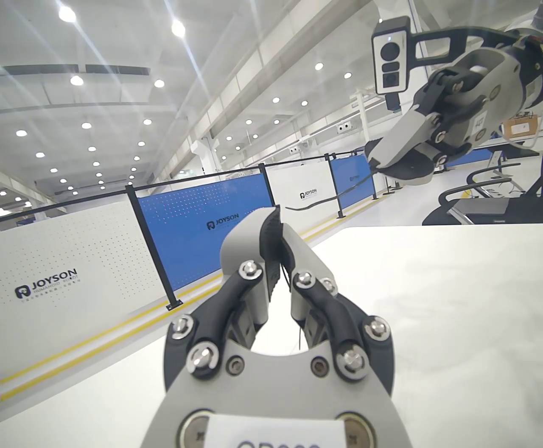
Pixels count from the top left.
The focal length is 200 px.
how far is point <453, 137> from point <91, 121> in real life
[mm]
Estimated: 5748 mm.

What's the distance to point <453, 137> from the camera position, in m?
That's 0.157 m.

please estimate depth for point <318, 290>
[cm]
Its depth is about 7.9 cm.

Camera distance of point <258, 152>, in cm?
Depth: 617.4 cm.

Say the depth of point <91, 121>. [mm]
Roughly 3878 mm.

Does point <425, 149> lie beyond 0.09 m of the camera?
Yes.

